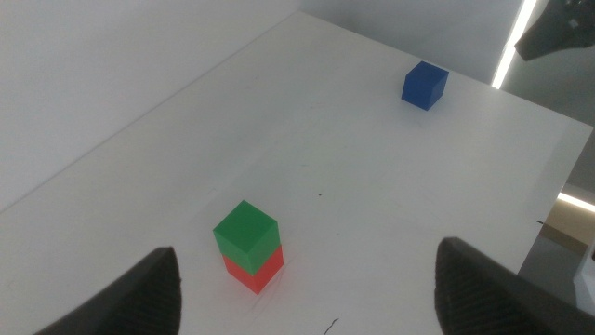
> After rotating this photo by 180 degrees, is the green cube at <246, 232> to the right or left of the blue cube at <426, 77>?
right
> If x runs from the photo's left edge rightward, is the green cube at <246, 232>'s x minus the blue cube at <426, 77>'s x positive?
no
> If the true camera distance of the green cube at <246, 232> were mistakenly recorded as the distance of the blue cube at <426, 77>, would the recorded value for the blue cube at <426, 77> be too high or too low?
too low
